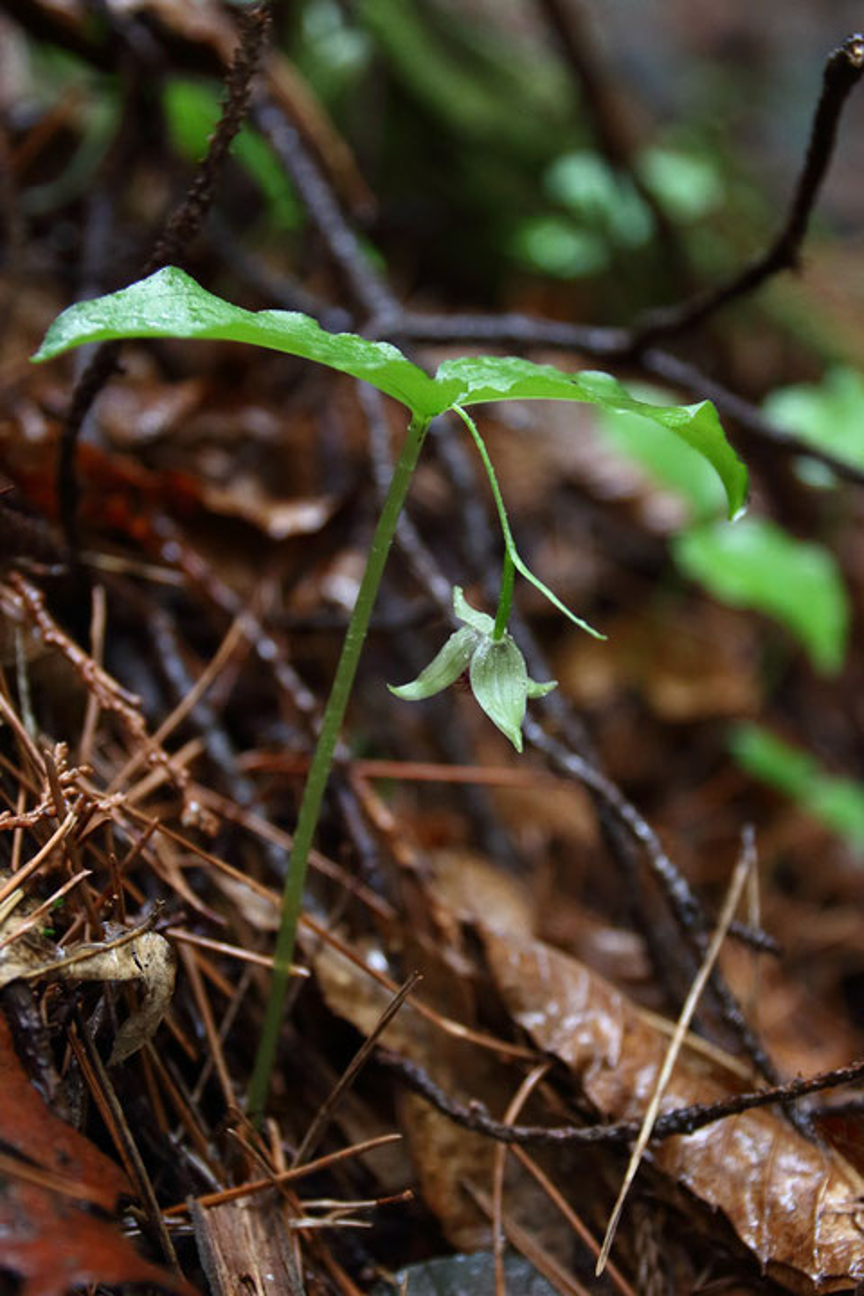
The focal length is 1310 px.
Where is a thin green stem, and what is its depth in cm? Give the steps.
Position in the image: (324, 760)
Edge pixels: (249, 1111), (416, 414)
Size in the image = √((416 - 249)² + (1111 - 414)²) = 717 px
True size ≈ 9.4 cm
Depth = focal length · true size / size in the image = 1310 · 9.4 / 717 = 17.2 cm
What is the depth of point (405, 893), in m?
0.224
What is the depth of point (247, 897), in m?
0.206
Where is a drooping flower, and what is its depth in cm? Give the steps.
Position in the image: (483, 672)
Edge pixels: (445, 643), (524, 704)
Size in the image = √((524 - 445)² + (704 - 643)²) = 100 px
True size ≈ 1.2 cm
Depth = focal length · true size / size in the image = 1310 · 1.2 / 100 = 15.7 cm
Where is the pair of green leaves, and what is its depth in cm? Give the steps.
Position in the image: (423, 402)
Edge pixels: (126, 288), (731, 515)
Size in the image = √((731 - 126)² + (515 - 288)²) = 646 px
True size ≈ 7.5 cm
Depth = focal length · true size / size in the image = 1310 · 7.5 / 646 = 15.2 cm
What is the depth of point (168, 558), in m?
0.252
